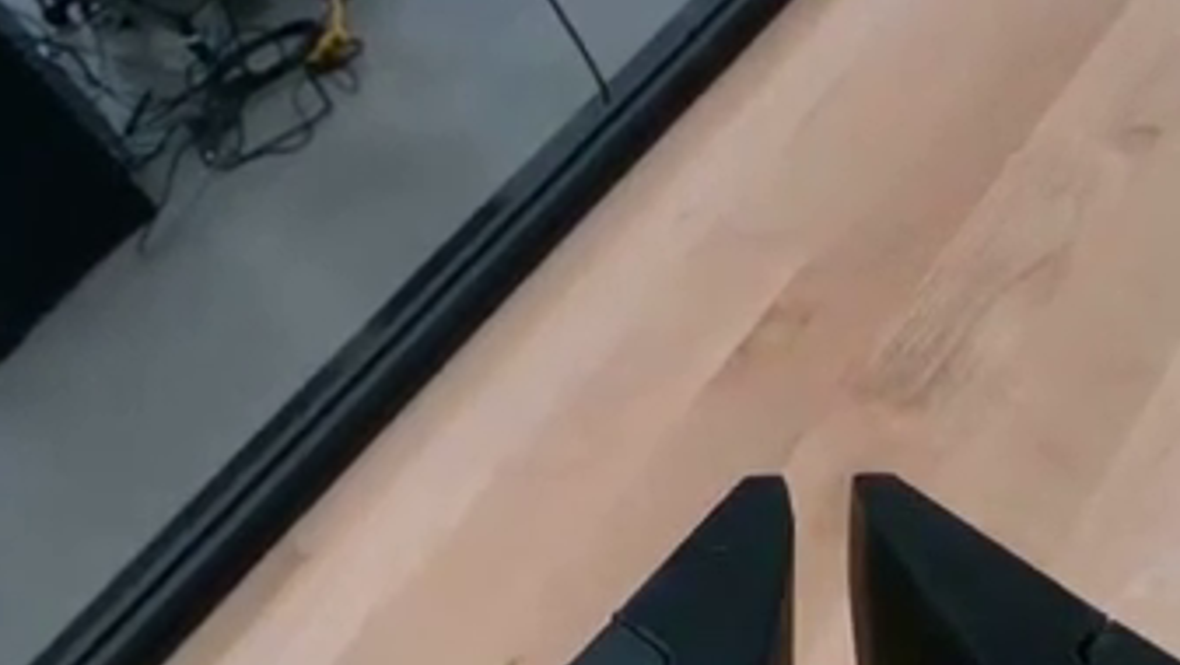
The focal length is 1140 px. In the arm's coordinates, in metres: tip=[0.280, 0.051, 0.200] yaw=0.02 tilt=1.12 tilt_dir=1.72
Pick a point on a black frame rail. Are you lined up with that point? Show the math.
Black frame rail: at (449, 302)
Going straight down, the gripper lands: below the image
Gap right in the image ~ -0.176 m
Gap up in the image ~ 0.274 m
Image right, in the arm's axes = (cos(yaw), sin(yaw)) = (cos(0.02), sin(0.02)) = (1.000, 0.020)
Image up, in the arm's axes = (-sin(yaw), cos(yaw)) = (-0.020, 1.000)
Move = gap right * image right + gap up * image up = -0.176 * (1.000, 0.020) + 0.274 * (-0.020, 1.000) = (-0.181, 0.270) m
Goal = tip + move = (0.280, 0.051) + (-0.181, 0.270) = (0.099, 0.321) m
Length of the move = sqrt((-0.181)**2 + 0.270**2) = 0.325 m
Lined up (within 0.02 m)? 0.325 >= 0.02, so no
